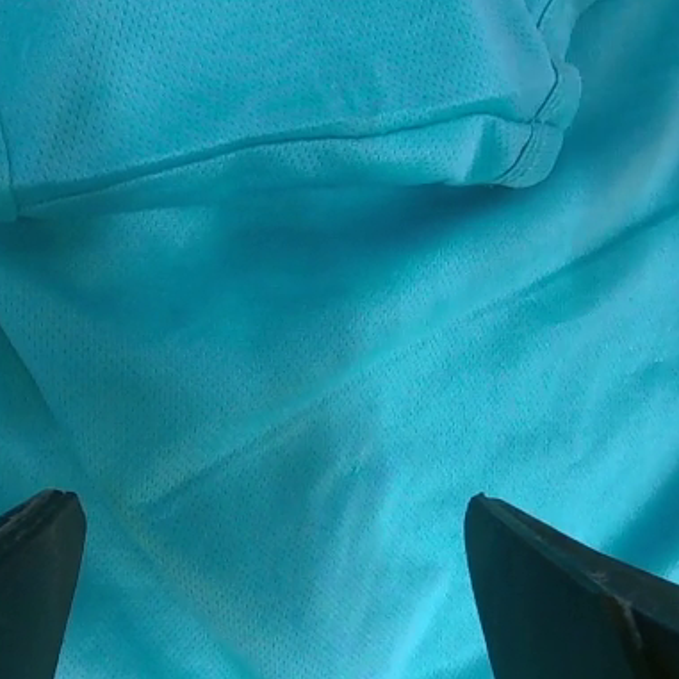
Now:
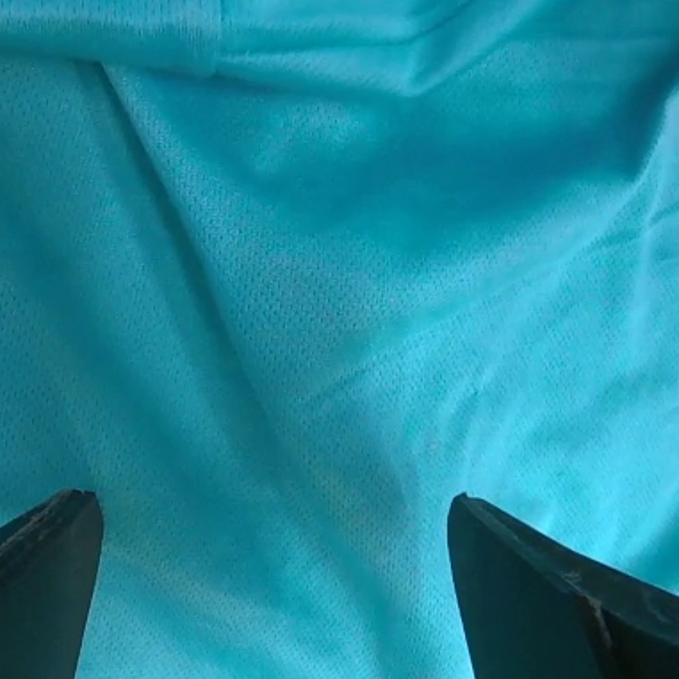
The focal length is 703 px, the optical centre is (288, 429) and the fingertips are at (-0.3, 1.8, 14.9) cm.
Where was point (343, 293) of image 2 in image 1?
[188, 391]
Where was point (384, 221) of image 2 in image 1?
[223, 322]
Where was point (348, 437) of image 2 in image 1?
[212, 527]
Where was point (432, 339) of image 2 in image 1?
[296, 424]
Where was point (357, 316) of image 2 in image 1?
[207, 412]
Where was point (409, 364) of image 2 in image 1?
[272, 451]
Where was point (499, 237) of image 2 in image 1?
[360, 319]
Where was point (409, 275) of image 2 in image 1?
[261, 366]
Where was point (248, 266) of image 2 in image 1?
[82, 375]
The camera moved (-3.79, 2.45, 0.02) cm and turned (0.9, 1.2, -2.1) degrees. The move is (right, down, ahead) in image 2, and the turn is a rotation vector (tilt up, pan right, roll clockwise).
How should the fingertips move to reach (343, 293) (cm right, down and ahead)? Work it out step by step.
Same point in image 1: (188, 391)
Lens distortion: small
With the camera's turn undone = (188, 391) rotated by (-0.9, -1.2, 2.1) degrees = (174, 398)
Parallax in x = 174 - 343 = -169 px
Pixels from centre = 174 - 288 = -114 px
Depth = (focal length * move right - pixels from centre * move ahead) / parallax = (703 * (-3.79) - (-114) * 0.02) / (-169) = (-2664.37 - (-2.28)) / (-169) = -2662.09 / (-169) = 15.8 cm
Right of the camera = (x - centre x) * depth / focal length = (343 - 288) * 15.8 / 703 = 1.2 cm
Down from the camera = (y - centre y) * depth / focal length = (293 - 429) * 15.8 / 703 = -3.1 cm
From the fingertips = (right, down, depth) - fingertips = (1.2, -3.1, 15.8) - (-0.3, 1.8, 14.9) = (1.5, -4.9, 0.9) cm
Between the fingers? no
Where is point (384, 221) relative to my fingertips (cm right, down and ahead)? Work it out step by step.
Same point in image 1: (223, 322)
Lens distortion: small
With the camera's turn undone = (223, 322) rotated by (-0.9, -1.2, 2.1) degrees = (212, 330)
Parallax in x = 212 - 384 = -172 px
Pixels from centre = 212 - 288 = -76 px
Depth = (focal length * move right - pixels from centre * move ahead) / parallax = (703 * (-3.79) - (-76) * 0.02) / (-172) = (-2664.37 - (-1.52)) / (-172) = -2662.85 / (-172) = 15.5 cm
Right of the camera = (x - centre x) * depth / focal length = (384 - 288) * 15.5 / 703 = 2.1 cm
Down from the camera = (y - centre y) * depth / focal length = (221 - 429) * 15.5 / 703 = -4.6 cm
From the fingertips = (right, down, depth) - fingertips = (2.1, -4.6, 15.5) - (-0.3, 1.8, 14.9) = (2.4, -6.4, 0.6) cm
Between the fingers? no
